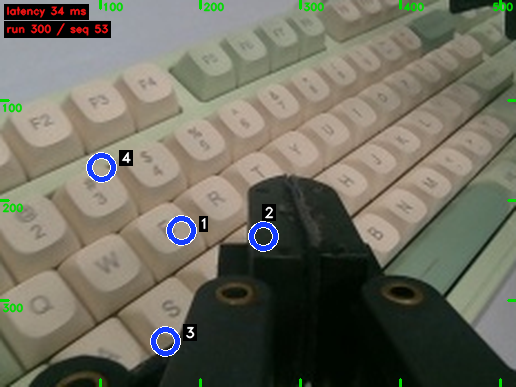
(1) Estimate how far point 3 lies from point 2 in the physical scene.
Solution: 0.042 m
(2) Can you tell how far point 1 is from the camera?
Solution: 0.131 m
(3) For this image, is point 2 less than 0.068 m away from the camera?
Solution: nope
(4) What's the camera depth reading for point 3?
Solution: 0.110 m
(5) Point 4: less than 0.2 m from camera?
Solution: yep
